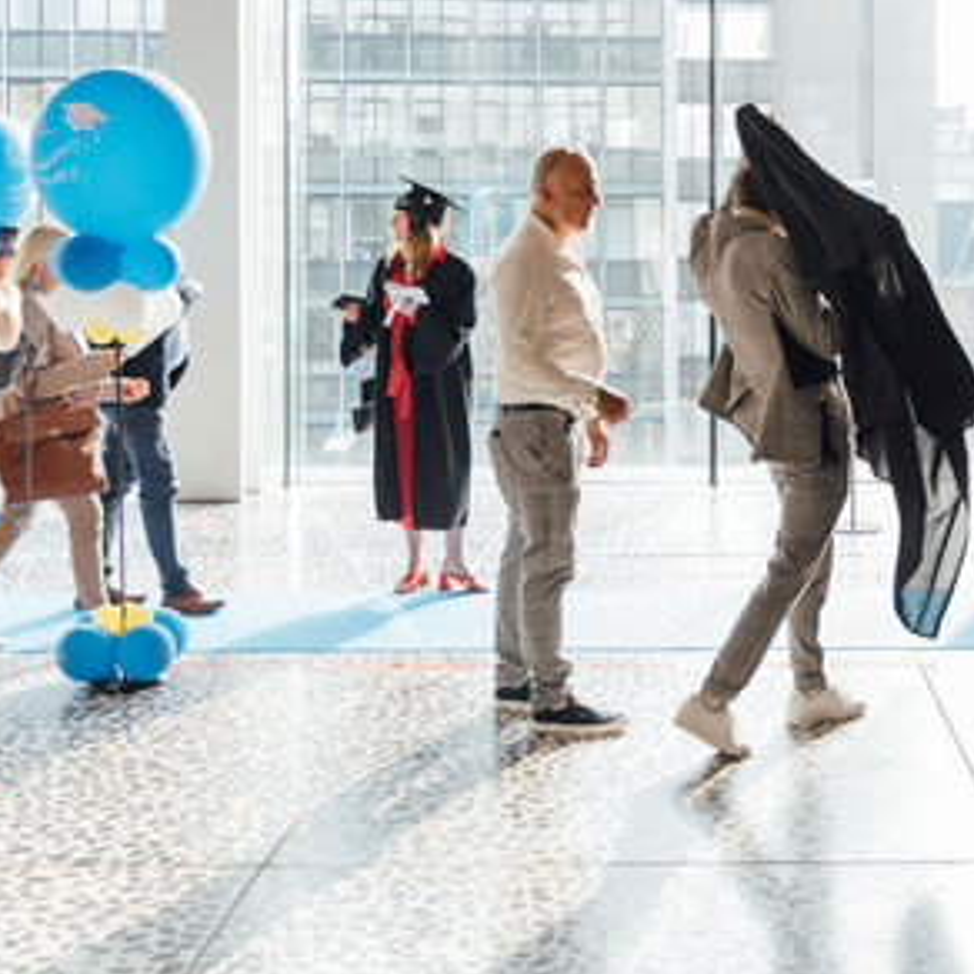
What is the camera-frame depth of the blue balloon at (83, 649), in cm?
421.9
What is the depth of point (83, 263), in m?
3.967
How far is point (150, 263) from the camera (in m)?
4.062
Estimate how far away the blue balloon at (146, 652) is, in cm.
426.2
